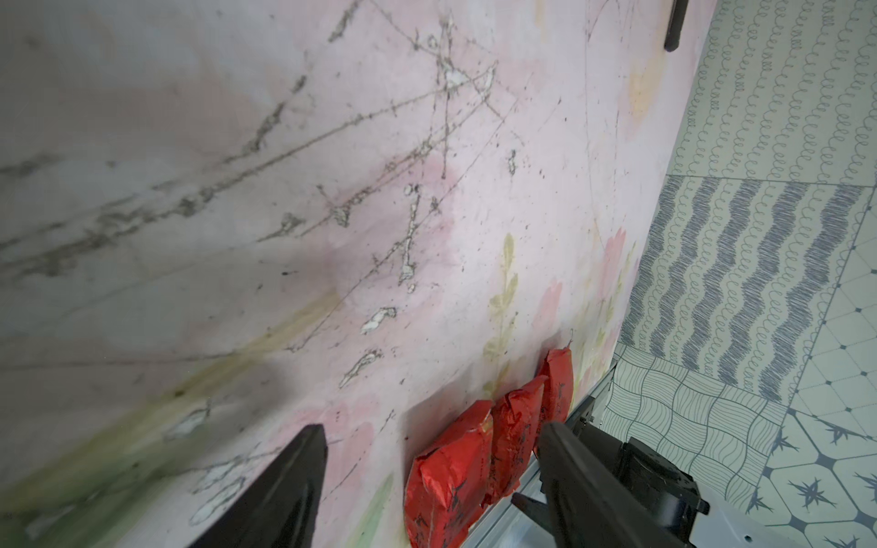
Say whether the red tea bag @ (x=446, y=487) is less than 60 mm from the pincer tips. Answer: No.
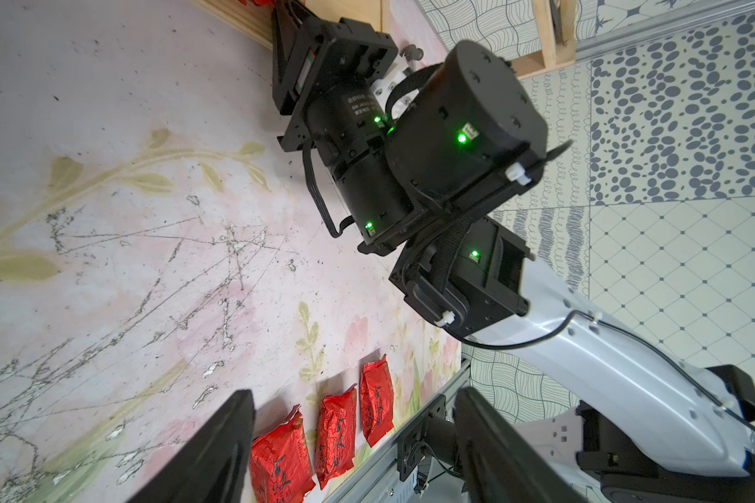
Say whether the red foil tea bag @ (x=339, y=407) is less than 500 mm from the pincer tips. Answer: Yes.
